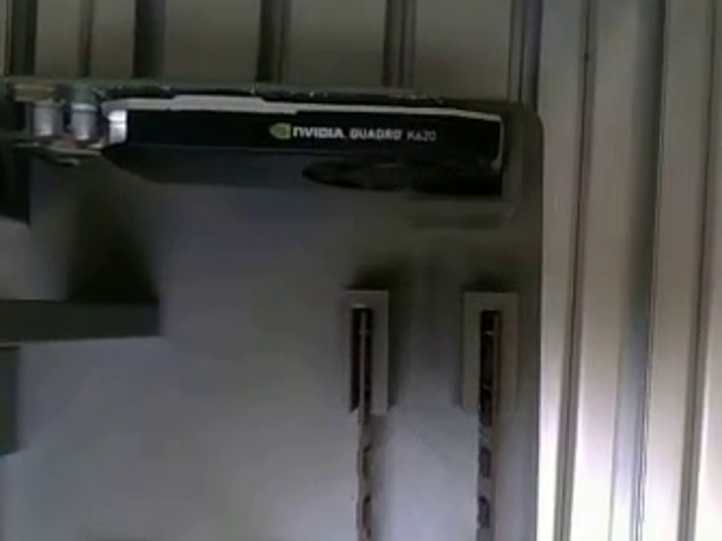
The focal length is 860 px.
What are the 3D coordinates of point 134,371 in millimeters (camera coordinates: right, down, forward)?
(-68, 31, 267)

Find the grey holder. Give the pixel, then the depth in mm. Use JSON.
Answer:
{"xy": [266, 294], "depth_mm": 264}

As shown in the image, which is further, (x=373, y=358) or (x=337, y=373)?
(x=337, y=373)

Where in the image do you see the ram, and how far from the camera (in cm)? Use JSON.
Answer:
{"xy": [483, 466], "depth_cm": 24.7}

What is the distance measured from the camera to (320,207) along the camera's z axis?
10.39 inches

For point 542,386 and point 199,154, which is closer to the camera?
point 199,154

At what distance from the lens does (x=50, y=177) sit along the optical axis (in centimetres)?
27.3

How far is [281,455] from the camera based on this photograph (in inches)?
10.30

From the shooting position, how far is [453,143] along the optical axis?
0.191 meters

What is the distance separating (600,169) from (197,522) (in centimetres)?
16.5

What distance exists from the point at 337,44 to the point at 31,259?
11.4cm

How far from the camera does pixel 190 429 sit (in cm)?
26.5

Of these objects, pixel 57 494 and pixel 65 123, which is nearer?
pixel 65 123

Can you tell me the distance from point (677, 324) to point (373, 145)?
4.86 inches

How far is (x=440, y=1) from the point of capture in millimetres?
269

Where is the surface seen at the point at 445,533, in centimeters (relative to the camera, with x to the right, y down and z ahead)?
(2.6, 8.1, 25.5)

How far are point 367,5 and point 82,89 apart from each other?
0.105 metres

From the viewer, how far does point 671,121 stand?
0.260m

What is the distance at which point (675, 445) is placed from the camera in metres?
0.254
